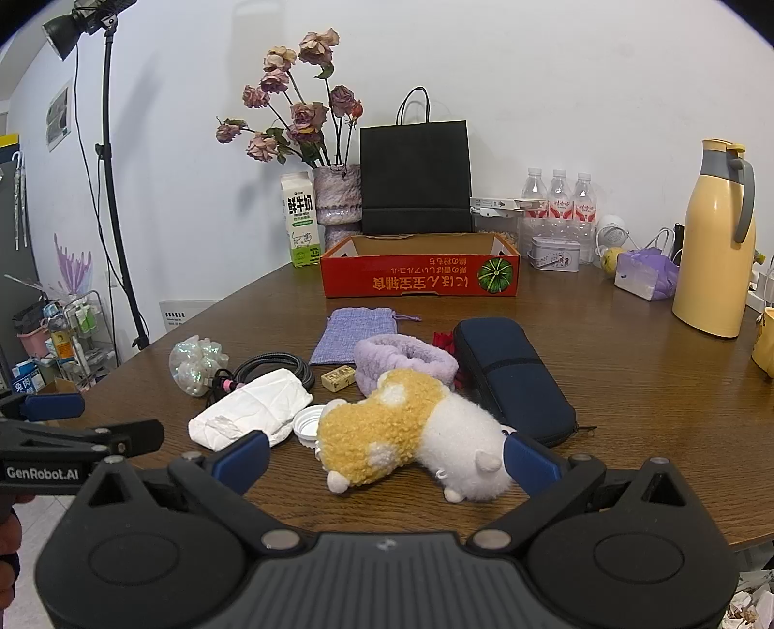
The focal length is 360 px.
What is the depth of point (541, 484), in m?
0.098
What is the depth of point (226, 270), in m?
1.121
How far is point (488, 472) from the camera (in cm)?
19.9
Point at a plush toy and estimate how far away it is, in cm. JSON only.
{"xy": [412, 418], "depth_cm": 23.1}
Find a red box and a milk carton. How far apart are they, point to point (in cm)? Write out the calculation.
Red box: pixel (420, 262), depth ≈ 55.4 cm
Milk carton: pixel (296, 186), depth ≈ 77.1 cm
Offset across the image ≈ 36.5 cm
Depth offset = 77.1 − 55.4 = 21.7 cm
Total distance = √(offset across the image² + depth offset²) = √(36.5² + 21.7²) = 42.5 cm
